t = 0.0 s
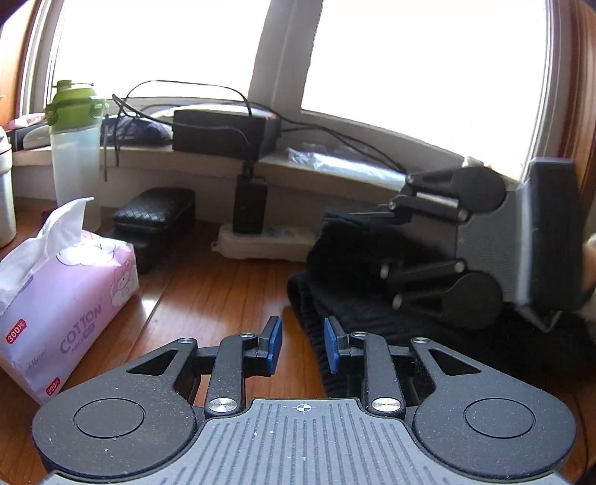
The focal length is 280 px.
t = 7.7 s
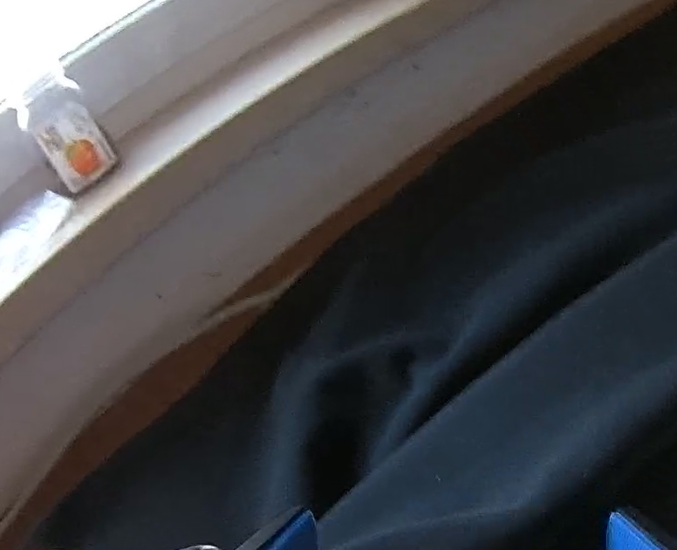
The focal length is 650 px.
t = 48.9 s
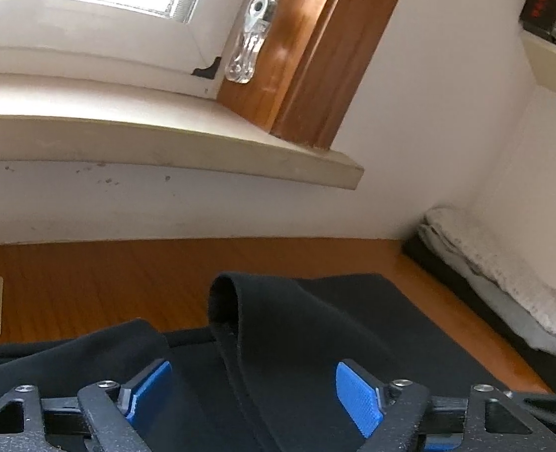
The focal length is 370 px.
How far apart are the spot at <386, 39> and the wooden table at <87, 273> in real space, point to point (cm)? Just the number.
38
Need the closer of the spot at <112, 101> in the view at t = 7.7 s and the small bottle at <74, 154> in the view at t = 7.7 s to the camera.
small bottle at <74, 154> in the view at t = 7.7 s
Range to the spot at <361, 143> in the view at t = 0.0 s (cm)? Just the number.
42
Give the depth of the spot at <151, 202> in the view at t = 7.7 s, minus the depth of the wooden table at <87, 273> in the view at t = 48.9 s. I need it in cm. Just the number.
10
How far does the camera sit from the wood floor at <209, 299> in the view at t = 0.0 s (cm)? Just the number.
26
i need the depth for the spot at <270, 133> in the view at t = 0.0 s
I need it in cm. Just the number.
34
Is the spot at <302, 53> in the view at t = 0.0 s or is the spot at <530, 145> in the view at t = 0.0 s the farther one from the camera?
spot at <530, 145> in the view at t = 0.0 s
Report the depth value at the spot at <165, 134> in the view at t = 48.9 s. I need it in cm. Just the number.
22
